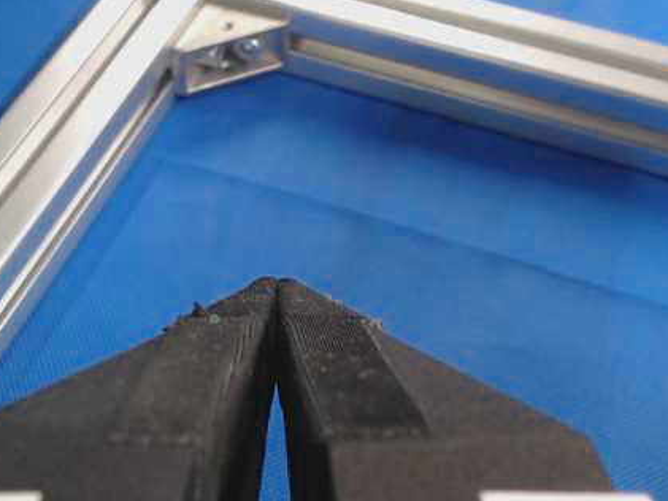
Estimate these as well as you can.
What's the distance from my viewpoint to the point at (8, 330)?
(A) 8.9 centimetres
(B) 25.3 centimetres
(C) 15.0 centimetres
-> (B)
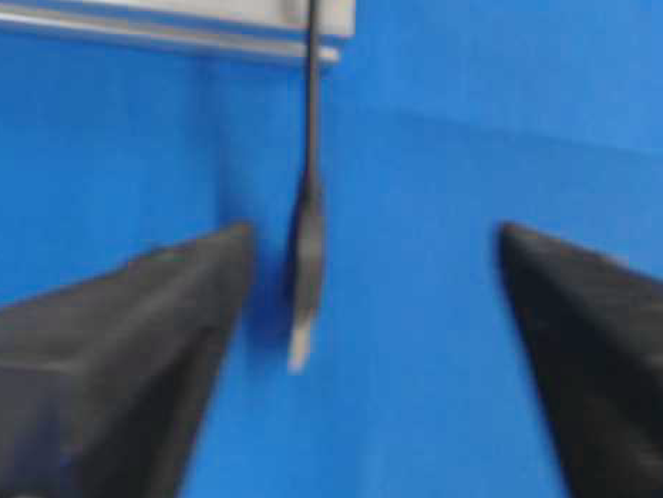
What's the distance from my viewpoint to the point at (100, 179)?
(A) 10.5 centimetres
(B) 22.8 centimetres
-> (B)
